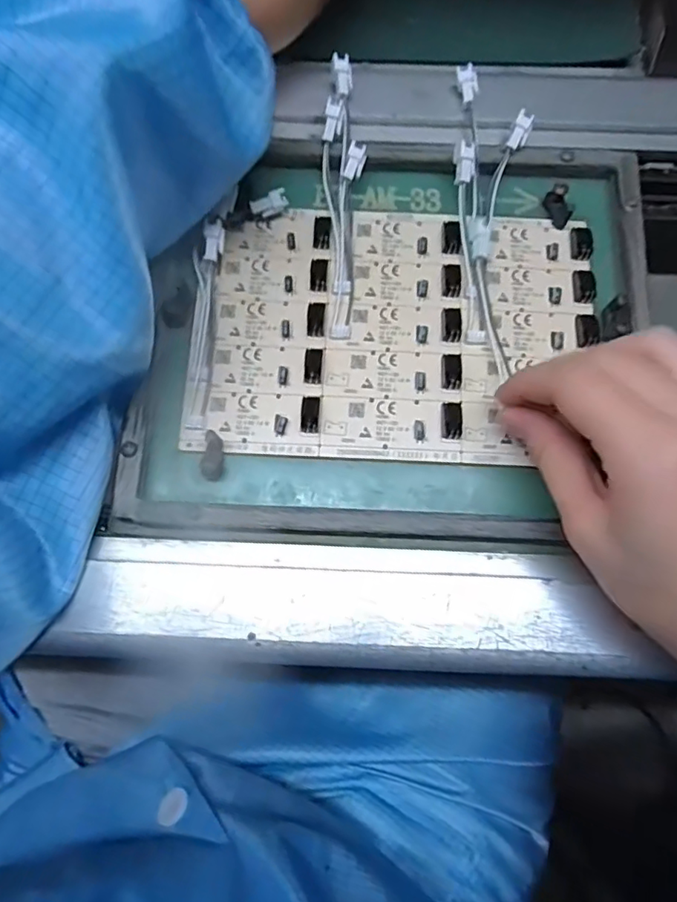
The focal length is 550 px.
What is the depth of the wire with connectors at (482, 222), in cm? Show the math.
Endpoints: (475, 69), (469, 341)
Physical span ≈ 13.4 cm
Span in pixels = √((475 - 469)² + (341 - 69)²) = 272 px
Distance = focal length · physical span / span in pixels = 550 · 13.4 / 272 = 27.1 cm
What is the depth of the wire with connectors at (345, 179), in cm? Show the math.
Endpoints: (348, 59), (332, 338)
Physical span ≈ 13.8 cm
Span in pixels = √((348 - 332)² + (338 - 59)²) = 279 px
Distance = focal length · physical span / span in pixels = 550 · 13.8 / 279 = 27.2 cm
